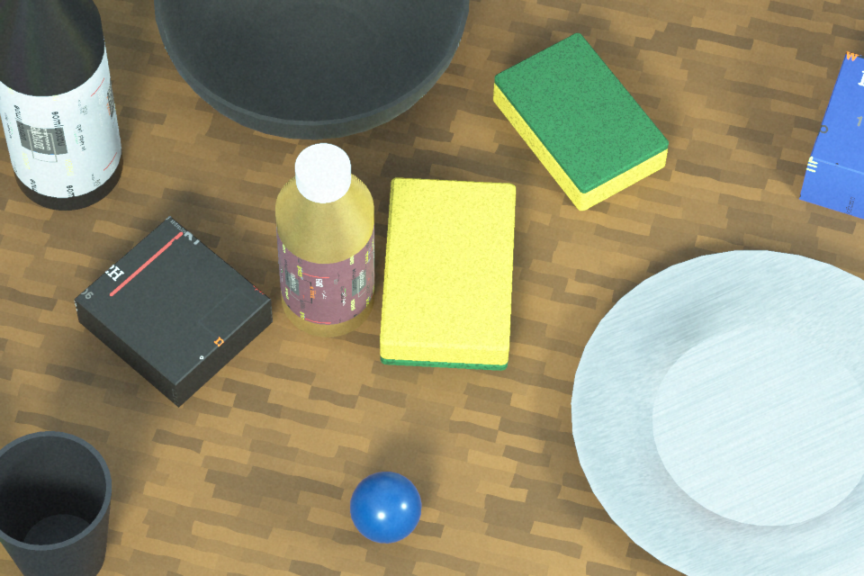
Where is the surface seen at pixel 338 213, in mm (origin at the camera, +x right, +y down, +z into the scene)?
(-51, -41, 1434)

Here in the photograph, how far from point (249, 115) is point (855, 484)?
408 millimetres

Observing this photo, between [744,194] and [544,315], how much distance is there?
14.9 centimetres

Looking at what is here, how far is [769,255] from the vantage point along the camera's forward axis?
60.77 inches

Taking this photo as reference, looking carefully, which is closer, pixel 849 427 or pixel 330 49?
pixel 849 427

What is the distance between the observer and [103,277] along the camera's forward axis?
59.60 inches

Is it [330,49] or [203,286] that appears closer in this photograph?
[203,286]

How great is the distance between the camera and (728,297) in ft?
5.032

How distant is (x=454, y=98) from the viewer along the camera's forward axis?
5.298ft

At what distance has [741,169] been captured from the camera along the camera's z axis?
62.65 inches

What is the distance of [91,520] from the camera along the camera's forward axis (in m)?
1.457

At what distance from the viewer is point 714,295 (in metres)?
1.534

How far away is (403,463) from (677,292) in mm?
192

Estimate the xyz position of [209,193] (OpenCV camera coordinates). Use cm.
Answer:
(-13.4, -5.7, 157.8)

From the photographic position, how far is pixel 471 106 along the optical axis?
1.612 metres

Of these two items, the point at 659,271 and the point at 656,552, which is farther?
the point at 659,271

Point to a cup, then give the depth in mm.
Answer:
[54,504], 1456 mm

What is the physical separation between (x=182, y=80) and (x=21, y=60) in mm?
189
